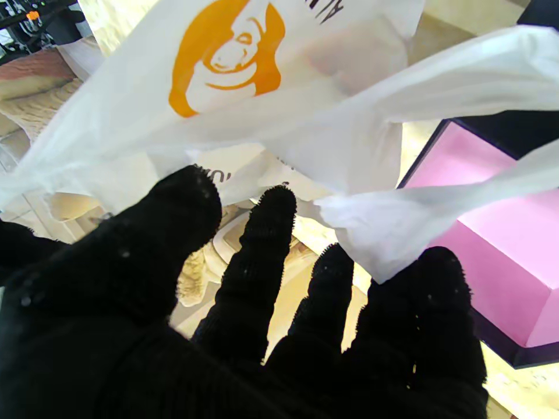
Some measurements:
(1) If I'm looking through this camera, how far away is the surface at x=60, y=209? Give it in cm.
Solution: 53.6
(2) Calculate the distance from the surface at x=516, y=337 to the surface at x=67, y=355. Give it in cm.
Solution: 26.4
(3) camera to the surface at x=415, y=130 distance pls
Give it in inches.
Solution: 9.6
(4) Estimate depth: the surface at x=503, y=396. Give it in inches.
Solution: 14.4
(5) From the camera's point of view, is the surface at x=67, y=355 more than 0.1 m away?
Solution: No.
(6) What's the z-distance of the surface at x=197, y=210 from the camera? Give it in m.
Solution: 0.073
